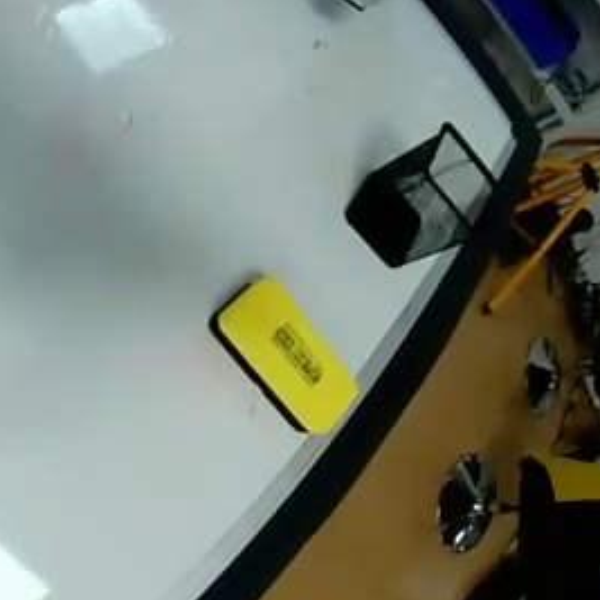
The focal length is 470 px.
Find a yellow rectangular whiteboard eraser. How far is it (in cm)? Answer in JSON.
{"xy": [264, 326], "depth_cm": 30.0}
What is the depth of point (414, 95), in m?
0.52
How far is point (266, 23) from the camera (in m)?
0.42
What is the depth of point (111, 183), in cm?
30.5
